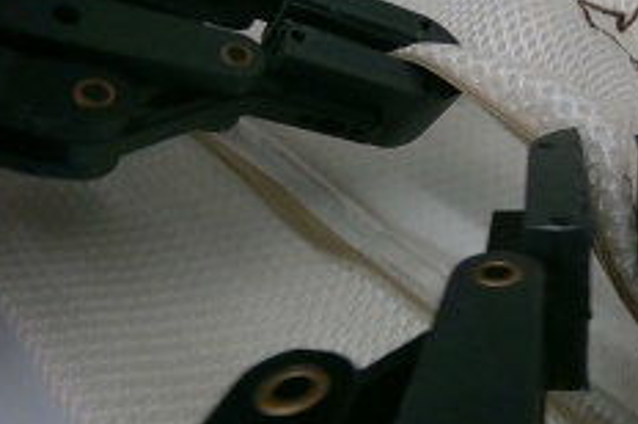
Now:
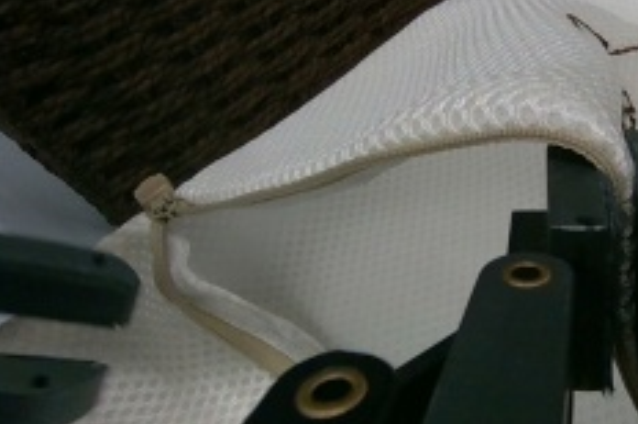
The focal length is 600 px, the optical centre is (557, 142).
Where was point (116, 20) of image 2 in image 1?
out of view
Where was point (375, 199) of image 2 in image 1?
hidden
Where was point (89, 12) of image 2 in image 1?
out of view
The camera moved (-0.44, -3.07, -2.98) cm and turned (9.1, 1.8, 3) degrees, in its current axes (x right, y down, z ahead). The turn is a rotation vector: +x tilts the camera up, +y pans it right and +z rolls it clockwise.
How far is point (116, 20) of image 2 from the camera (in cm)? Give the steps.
Match in image 1: out of view, so can't triangulate
Estimated depth ≈ 19.8 cm
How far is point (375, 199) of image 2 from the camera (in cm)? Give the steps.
Match in image 1: hidden, so can't triangulate
Estimated depth ≈ 21.5 cm
